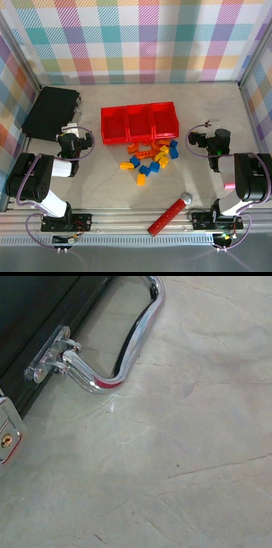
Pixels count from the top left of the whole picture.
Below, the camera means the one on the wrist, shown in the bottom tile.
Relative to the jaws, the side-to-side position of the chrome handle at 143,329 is 0.3 cm to the left.
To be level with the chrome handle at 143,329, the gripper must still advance 13.1 cm.
